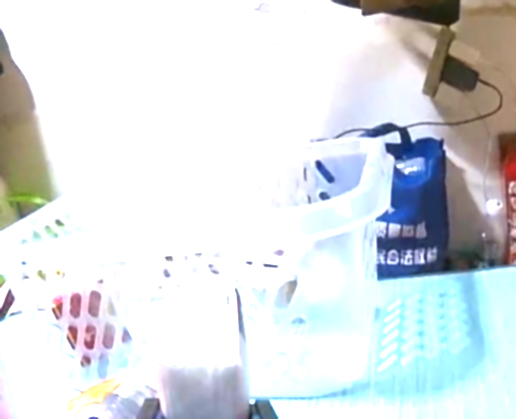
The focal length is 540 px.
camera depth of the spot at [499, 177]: 100.9 cm
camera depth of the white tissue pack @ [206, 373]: 11.5 cm
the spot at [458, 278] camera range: 43.8 cm
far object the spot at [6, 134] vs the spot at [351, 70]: the spot at [6, 134]
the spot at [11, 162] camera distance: 133.3 cm
